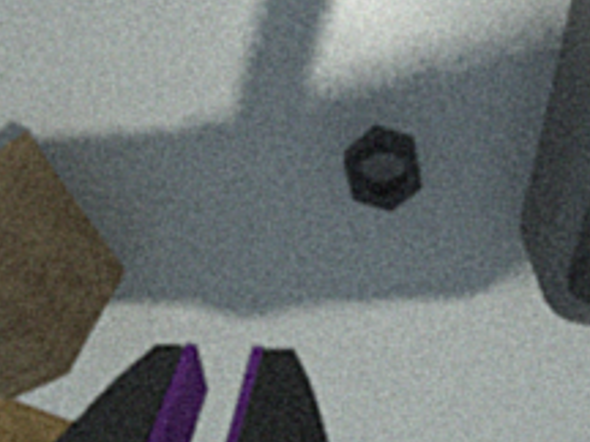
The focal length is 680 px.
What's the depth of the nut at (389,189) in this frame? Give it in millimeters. 183 mm, roughly.
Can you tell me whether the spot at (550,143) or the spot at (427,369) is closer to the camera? The spot at (550,143) is closest.
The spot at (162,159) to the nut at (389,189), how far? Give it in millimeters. Close to 65 mm.
